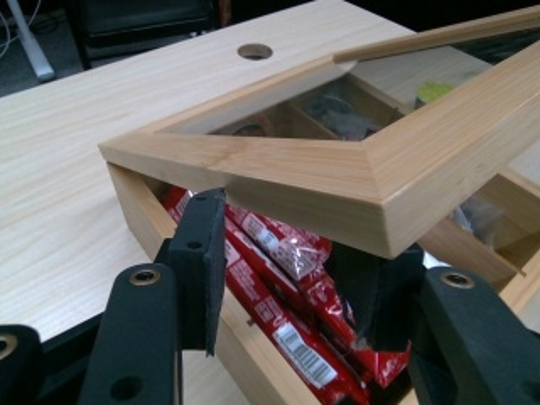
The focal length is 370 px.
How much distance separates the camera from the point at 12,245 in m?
0.278

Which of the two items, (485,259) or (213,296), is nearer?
(213,296)

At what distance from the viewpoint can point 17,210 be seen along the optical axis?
0.301m

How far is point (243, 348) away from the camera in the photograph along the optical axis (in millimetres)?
172

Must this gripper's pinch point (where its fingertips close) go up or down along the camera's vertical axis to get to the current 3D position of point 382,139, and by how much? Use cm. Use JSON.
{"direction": "up", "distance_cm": 2.3}

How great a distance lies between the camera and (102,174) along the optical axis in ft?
1.099

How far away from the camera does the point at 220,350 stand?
223 mm

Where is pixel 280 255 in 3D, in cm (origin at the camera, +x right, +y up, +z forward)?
(0.6, -2.9, 20.0)

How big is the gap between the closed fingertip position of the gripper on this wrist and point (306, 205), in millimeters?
32

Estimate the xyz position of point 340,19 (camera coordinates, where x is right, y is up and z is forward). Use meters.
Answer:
(0.112, 0.295, 0.595)

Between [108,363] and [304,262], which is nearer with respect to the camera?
[108,363]

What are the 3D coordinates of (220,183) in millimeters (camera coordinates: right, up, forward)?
(-16, 6, 114)

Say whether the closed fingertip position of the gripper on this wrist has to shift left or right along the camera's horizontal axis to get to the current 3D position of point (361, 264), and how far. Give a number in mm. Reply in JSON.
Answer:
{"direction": "right", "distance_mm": 17}

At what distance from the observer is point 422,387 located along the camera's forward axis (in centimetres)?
6.8

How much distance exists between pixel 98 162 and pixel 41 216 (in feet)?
0.245

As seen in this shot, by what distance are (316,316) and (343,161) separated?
0.412 ft

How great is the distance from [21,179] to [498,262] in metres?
0.381

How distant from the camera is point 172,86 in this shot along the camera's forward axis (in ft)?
1.441

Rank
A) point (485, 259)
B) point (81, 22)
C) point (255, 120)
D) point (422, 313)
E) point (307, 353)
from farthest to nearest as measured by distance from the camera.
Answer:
1. point (81, 22)
2. point (255, 120)
3. point (485, 259)
4. point (307, 353)
5. point (422, 313)

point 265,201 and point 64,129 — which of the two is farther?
point 64,129

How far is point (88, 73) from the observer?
448 mm

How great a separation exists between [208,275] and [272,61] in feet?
1.538

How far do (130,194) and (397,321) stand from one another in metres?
0.190

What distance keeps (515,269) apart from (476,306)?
0.602 ft

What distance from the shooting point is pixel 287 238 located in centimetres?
20.8

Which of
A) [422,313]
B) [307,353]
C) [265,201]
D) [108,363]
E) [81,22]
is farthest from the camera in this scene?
[81,22]

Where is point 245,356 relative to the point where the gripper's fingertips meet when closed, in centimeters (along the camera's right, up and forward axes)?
(-1.5, -6.8, 6.3)
